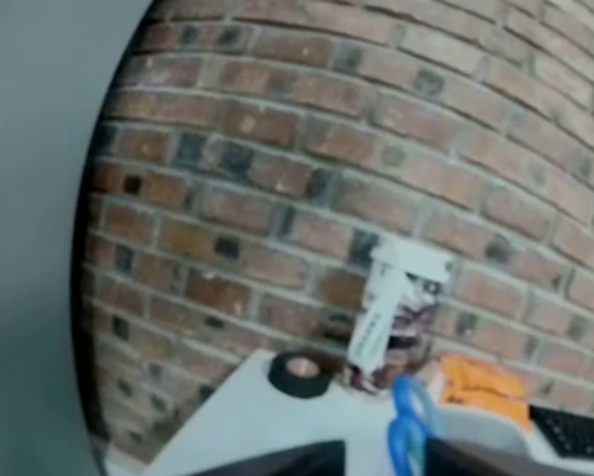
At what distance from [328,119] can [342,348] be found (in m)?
0.30

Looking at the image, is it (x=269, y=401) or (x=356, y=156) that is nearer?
(x=269, y=401)

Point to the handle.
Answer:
[408,450]

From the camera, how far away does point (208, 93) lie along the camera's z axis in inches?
15.27

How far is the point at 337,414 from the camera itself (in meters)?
0.23

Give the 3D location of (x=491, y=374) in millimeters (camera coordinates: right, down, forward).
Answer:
(215, 150, 223)

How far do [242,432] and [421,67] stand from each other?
0.45 meters

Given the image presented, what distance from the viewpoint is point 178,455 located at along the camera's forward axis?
15.6 centimetres

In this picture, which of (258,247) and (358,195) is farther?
(258,247)

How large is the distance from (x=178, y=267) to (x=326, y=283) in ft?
0.71

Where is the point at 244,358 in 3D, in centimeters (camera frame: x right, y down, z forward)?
(-8.3, 16.9, 37.4)

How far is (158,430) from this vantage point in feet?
1.40

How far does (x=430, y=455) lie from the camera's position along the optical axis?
0.217ft

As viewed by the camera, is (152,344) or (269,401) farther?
(152,344)

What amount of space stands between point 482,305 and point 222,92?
1.503ft

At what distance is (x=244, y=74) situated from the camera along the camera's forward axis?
37.5 centimetres

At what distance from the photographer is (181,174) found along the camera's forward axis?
396 mm

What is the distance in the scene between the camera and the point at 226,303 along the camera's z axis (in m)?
0.38
